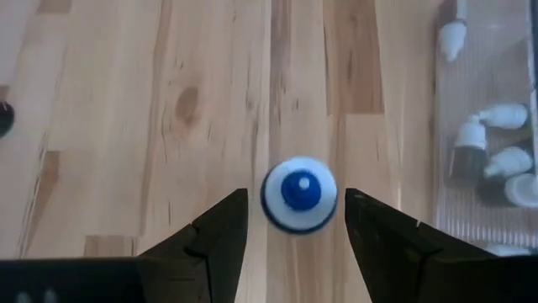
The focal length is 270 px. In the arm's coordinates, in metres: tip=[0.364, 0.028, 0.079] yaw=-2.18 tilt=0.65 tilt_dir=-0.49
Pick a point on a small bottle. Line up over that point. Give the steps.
Small bottle: at (469, 154)
Spot straight below the gripper: (299, 212)
Gap right in the picture ≈ 0.114 m
Gap up in the picture ≈ 0.037 m
Picture right, in the arm's axes = (cos(yaw), sin(yaw)) = (cos(-2.18), sin(-2.18)) = (-0.572, -0.820)
Picture up, in the arm's axes = (-sin(yaw), cos(yaw)) = (0.820, -0.572)
Move = gap right × picture right + gap up × picture up = 0.114 × (-0.572, -0.820) + 0.037 × (0.820, -0.572) = (-0.035, -0.115) m
Target = tip + move = (0.364, 0.028) + (-0.035, -0.115) = (0.329, -0.087) m
Distance to move = √((-0.035)² + (-0.115)²) = 0.120 m
Lined up before moving (within 0.02 m)? 0.120 ≥ 0.02, so no
